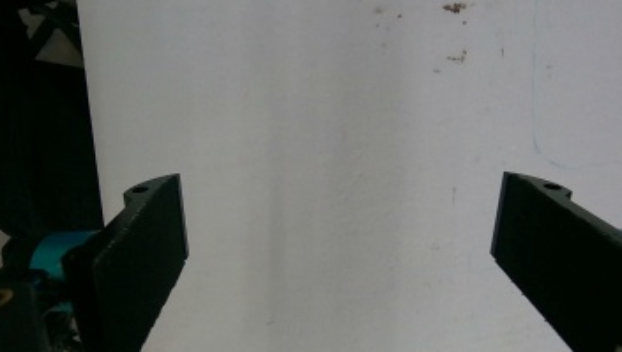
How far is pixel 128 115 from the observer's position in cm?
23.2

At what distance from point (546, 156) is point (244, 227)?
0.229 metres

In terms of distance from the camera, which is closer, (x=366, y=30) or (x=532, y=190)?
(x=532, y=190)

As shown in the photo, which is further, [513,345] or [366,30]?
[513,345]

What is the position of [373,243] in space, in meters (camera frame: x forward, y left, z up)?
(0.276, -0.045, -0.048)

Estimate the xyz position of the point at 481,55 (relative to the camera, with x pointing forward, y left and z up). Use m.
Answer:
(0.270, -0.119, 0.084)

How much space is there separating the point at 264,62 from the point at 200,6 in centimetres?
5.1

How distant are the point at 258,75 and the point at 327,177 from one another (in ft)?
0.267

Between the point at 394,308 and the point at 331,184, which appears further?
the point at 394,308

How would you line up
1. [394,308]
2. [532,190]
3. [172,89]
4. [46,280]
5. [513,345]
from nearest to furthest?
[46,280]
[532,190]
[172,89]
[394,308]
[513,345]

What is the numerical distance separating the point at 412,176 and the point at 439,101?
0.179 feet

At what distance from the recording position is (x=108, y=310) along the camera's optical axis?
65mm

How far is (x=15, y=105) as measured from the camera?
1.024 feet

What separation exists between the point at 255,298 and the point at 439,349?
0.492 feet

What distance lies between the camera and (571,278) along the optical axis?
7.9 centimetres

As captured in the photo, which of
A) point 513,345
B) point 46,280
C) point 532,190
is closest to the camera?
point 46,280

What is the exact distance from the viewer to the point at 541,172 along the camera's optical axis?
0.963 feet

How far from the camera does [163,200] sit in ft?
0.290

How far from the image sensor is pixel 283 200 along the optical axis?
259mm

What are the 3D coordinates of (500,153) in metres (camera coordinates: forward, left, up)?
(0.284, -0.139, 0.017)

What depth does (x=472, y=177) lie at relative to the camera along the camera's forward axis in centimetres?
28.3

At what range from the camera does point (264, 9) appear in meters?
0.237

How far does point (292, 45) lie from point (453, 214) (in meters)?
0.166
